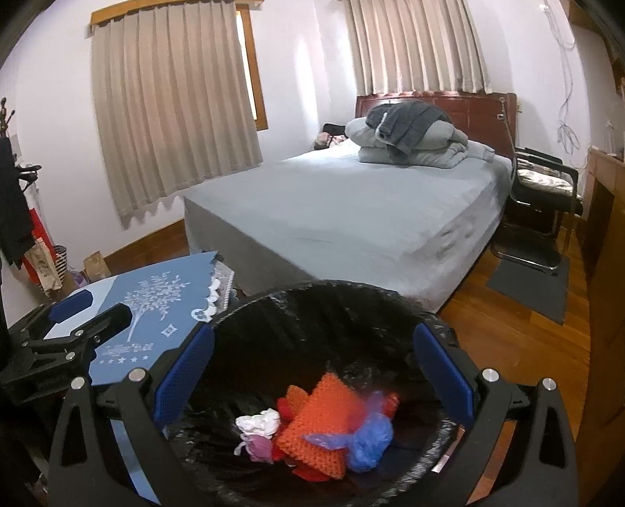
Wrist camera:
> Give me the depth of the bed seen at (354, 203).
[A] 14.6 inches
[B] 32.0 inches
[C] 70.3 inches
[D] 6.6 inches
[B] 32.0 inches
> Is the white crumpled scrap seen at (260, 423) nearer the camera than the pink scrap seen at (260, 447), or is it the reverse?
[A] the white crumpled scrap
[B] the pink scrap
[B] the pink scrap
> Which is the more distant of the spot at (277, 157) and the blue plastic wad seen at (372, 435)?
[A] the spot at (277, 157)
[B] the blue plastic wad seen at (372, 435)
[A] the spot at (277, 157)
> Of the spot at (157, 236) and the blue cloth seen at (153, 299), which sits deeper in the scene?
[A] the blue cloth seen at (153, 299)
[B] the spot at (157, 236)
[B] the spot at (157, 236)
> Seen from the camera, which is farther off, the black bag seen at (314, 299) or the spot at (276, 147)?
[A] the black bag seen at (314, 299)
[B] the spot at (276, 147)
[B] the spot at (276, 147)
